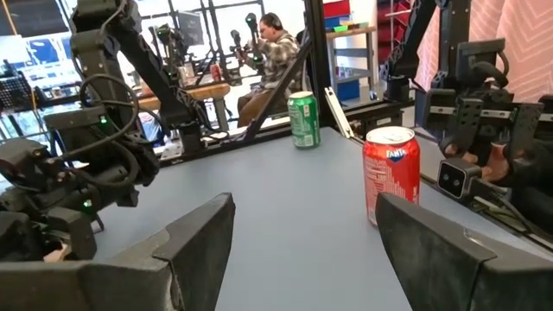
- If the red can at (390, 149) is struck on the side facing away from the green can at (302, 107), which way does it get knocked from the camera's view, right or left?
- Left
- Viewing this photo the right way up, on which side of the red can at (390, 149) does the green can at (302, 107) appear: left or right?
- Left
